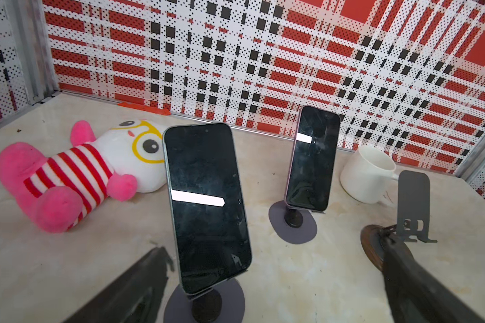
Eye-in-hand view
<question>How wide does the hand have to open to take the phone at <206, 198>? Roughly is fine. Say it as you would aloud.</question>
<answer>seven centimetres</answer>
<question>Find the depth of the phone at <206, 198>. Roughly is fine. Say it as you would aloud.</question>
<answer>twenty-three centimetres</answer>
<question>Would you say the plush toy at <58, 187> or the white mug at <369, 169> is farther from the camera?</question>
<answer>the white mug</answer>
